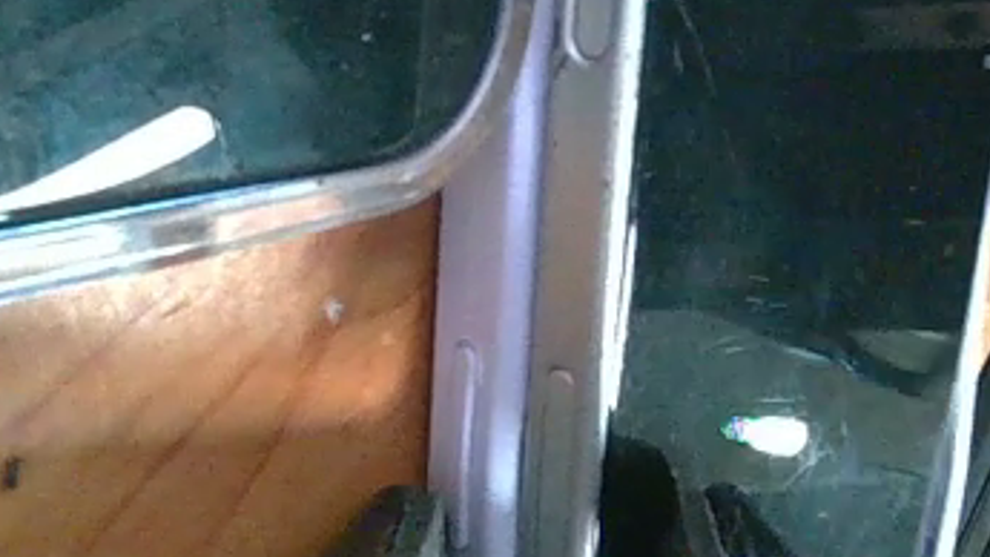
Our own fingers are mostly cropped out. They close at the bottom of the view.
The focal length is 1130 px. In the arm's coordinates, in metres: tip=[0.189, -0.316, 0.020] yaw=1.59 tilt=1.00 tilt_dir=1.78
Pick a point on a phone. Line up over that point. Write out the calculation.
Phone: pixel (538, 256)
Spot straight below the gripper: (560, 555)
Gap right in the picture ≈ -0.003 m
Gap up in the picture ≈ 0.028 m
Picture right, in the arm's axes = (cos(yaw), sin(yaw)) = (cos(1.59), sin(1.59)) = (-0.019, 1.000)
Picture up, in the arm's axes = (-sin(yaw), cos(yaw)) = (-1.000, -0.019)
Move = gap right × picture right + gap up × picture up = -0.003 × (-0.019, 1.000) + 0.028 × (-1.000, -0.019) = (-0.028, -0.004) m
New position = tip + move = (0.189, -0.316) + (-0.028, -0.004) = (0.161, -0.320) m
Length of the move = √((-0.028)² + (-0.004)²) = 0.028 m
Already lined up (within 0.02 m)? 0.028 ≥ 0.02, so no
